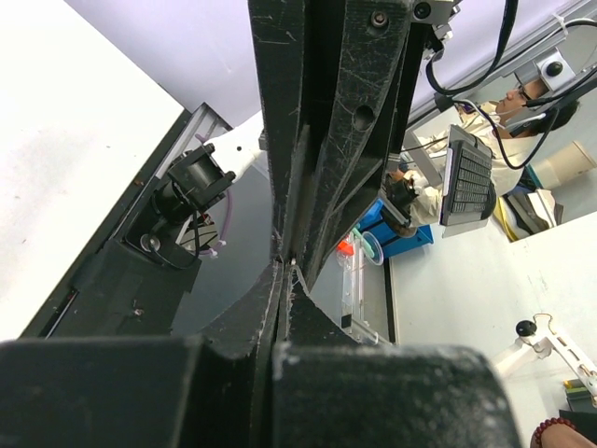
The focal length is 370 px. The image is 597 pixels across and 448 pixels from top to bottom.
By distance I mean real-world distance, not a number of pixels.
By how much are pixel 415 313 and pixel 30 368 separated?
8.772ft

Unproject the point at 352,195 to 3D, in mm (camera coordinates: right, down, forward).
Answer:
(26, -15, 173)

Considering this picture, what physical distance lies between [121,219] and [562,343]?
97.1cm

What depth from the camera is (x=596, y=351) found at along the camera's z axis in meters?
1.75

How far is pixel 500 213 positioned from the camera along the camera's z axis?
2467mm

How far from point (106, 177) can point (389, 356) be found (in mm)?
592

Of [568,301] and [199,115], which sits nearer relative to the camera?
[199,115]

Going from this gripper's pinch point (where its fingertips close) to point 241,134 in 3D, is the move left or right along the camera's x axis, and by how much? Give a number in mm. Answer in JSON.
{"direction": "left", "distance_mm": 71}

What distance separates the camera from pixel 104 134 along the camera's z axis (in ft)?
1.87

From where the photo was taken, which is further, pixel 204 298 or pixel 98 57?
pixel 98 57

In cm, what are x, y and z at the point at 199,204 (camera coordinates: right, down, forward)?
(-13.6, -3.3, 51.4)

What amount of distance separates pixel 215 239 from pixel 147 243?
0.14 metres

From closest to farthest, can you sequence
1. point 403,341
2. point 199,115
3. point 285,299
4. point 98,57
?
point 285,299
point 98,57
point 199,115
point 403,341

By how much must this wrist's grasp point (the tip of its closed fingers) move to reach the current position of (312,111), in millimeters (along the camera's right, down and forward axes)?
(12, -67, 7)

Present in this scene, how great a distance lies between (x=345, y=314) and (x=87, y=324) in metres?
0.55

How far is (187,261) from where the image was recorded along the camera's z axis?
58.5cm

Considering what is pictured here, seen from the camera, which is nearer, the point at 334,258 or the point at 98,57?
the point at 98,57

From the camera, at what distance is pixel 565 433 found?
108.7 cm

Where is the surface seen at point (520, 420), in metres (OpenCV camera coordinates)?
(1.075, 0.924, 1.744)

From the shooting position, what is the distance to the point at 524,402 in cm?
177.5

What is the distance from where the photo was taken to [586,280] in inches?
76.21

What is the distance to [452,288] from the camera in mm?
2411

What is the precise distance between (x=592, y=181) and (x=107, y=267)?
3.01 m

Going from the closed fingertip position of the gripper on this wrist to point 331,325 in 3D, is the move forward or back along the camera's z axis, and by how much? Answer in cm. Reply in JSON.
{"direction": "back", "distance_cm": 6.5}

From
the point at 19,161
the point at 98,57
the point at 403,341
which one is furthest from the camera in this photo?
the point at 403,341

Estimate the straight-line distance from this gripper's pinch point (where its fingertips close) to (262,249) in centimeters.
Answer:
59.6

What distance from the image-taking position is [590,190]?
7.979 feet
